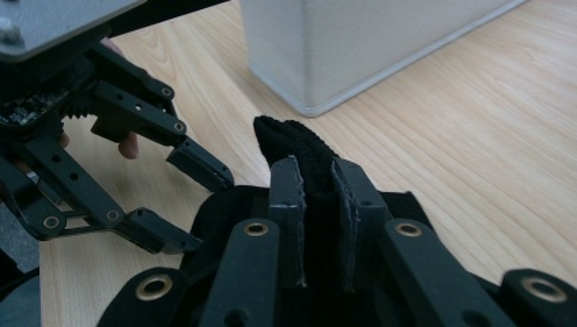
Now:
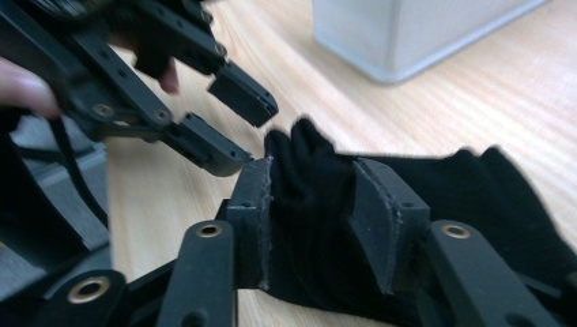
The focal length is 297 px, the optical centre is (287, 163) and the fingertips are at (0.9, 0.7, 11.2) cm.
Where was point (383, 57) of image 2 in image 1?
[302, 94]
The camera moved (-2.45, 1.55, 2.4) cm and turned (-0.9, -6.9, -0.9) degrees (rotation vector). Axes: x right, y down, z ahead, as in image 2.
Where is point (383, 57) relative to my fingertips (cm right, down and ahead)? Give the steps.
Match in image 1: (302, 94)
Lens distortion: small
Without the rotation = (302, 94) rotated by (0.9, 6.9, 0.9) degrees = (340, 89)
Parallax in x = 340 - 383 = -43 px
Pixels from centre = 340 - 287 = 53 px
Depth = (focal length * move right - pixels from centre * move ahead) / parallax = (297 * (-2.45) - 53 * 2.4) / (-43) = (-727.65 - 127.2) / (-43) = -854.85 / (-43) = 19.9 cm
Right of the camera = (x - centre x) * depth / focal length = (383 - 287) * 19.9 / 297 = 6.4 cm
Down from the camera = (y - centre y) * depth / focal length = (57 - 163) * 19.9 / 297 = -7.1 cm
From the fingertips = (right, down, depth) - fingertips = (6.4, -7.1, 19.9) - (0.9, 0.7, 11.2) = (5.5, -7.8, 8.7) cm
Is that point where the fingertips would close? no
